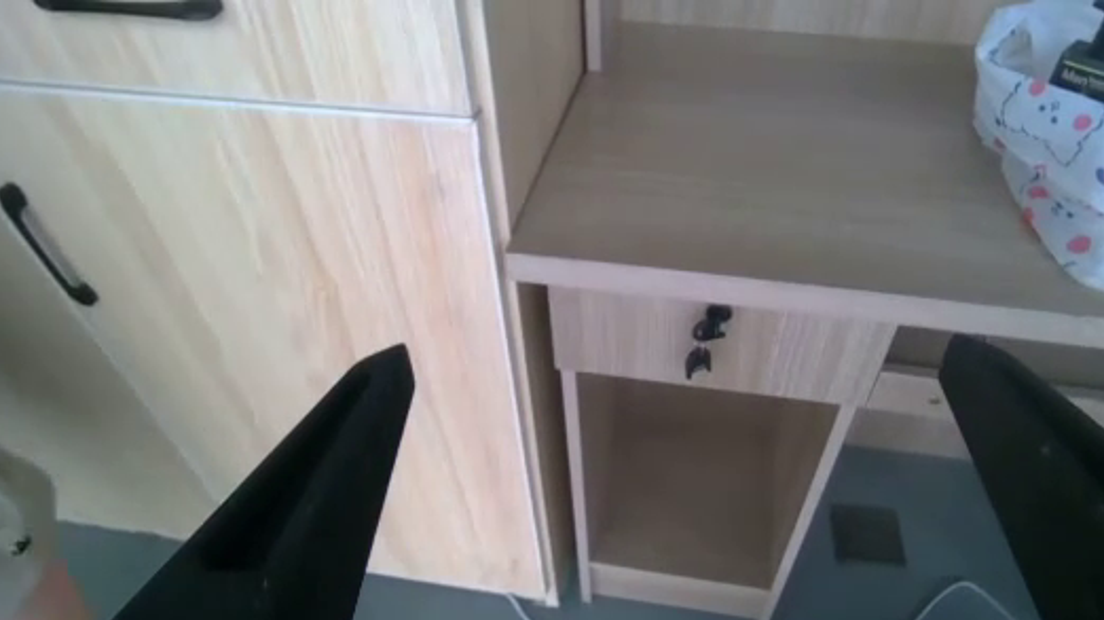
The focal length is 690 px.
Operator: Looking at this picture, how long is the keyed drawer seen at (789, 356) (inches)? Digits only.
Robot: 11.2
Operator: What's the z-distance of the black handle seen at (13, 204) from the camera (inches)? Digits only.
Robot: 22.2
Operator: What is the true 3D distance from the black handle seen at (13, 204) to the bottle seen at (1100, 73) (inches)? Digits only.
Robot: 35.3
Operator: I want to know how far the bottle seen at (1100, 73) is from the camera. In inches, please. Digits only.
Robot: 22.2
